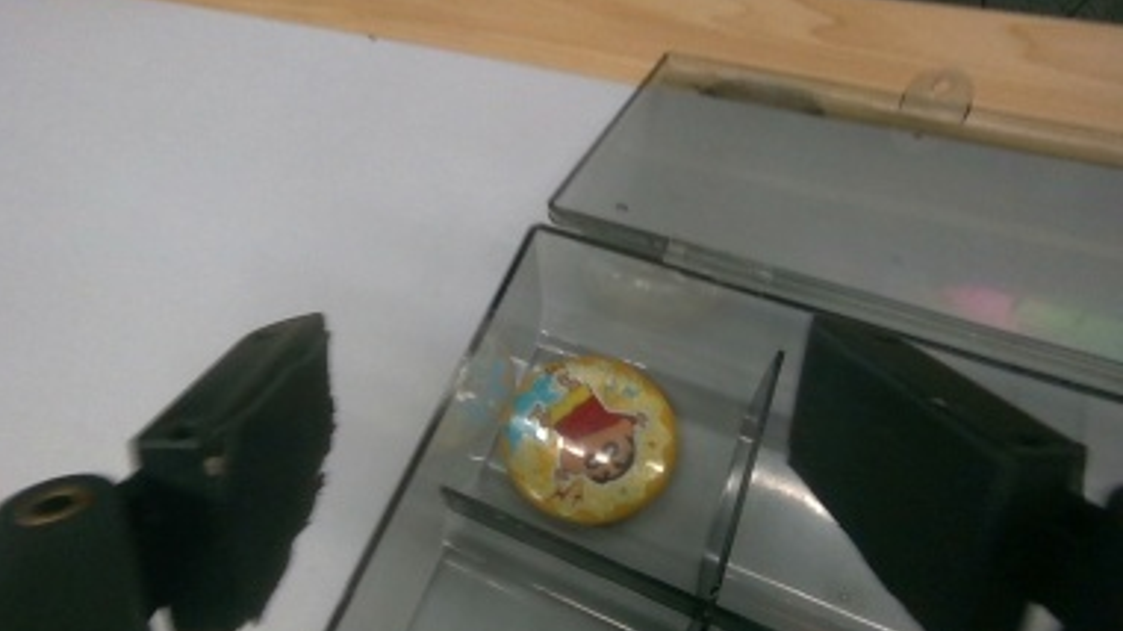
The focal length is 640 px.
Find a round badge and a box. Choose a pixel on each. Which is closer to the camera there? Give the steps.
Round badge: at (588, 449), depth ≈ 16.1 cm
Box: at (773, 199), depth ≈ 20.1 cm
Comparison: 16.1 < 20.1
Answer: round badge
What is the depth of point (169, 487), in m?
0.07
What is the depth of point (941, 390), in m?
0.07
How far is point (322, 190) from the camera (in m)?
0.23
